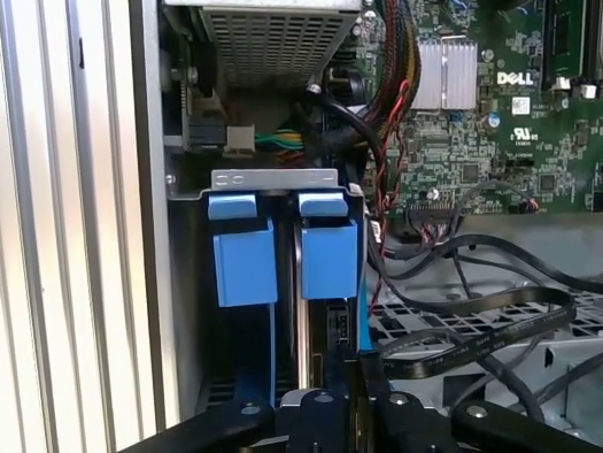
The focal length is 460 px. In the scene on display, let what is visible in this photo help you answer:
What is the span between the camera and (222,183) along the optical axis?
6.17 inches

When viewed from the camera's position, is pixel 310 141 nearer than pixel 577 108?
Yes

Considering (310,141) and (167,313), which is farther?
(310,141)

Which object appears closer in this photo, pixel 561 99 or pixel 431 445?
pixel 431 445

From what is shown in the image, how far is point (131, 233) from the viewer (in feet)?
1.000

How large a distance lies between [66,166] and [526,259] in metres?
0.324

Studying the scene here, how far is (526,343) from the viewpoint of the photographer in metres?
0.242

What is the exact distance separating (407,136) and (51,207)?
236 mm

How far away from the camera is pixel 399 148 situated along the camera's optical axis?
0.299m

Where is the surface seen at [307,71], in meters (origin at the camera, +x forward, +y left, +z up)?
(0.233, -0.003, 0.079)

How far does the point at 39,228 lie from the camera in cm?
29.7

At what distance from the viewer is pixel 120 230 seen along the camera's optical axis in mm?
304

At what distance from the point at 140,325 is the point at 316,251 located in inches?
7.74

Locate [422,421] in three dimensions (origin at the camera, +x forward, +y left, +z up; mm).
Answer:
(95, -26, -41)

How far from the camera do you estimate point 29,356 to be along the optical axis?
11.92 inches

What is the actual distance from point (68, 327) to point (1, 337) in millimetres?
42

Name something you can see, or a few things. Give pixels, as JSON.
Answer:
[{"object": "flat black disk wire", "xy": [507, 336]}]

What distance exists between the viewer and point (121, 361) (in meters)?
0.310
